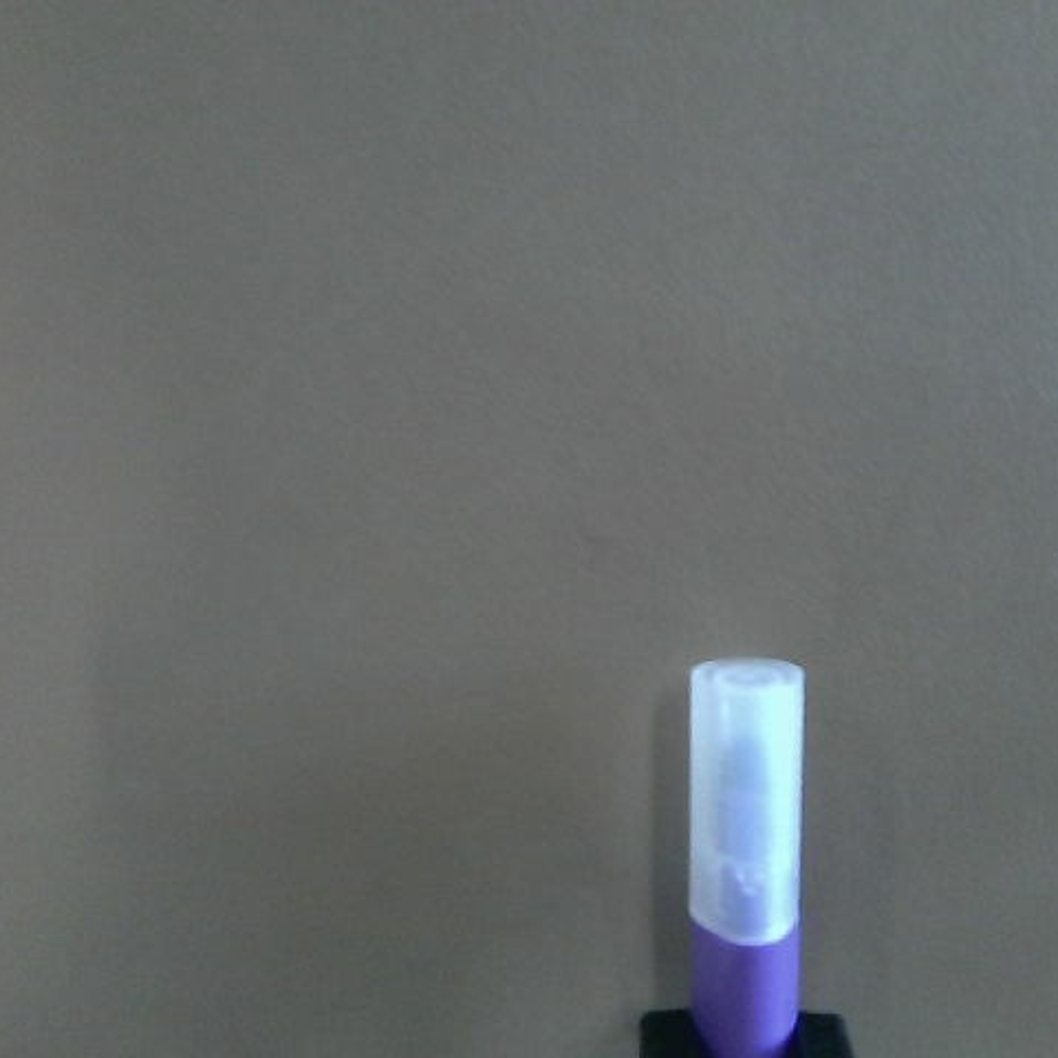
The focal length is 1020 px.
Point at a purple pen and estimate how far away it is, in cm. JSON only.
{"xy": [748, 699], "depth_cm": 13.1}
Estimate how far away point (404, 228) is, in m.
0.14
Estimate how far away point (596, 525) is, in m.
0.15
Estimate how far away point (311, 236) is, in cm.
14.3
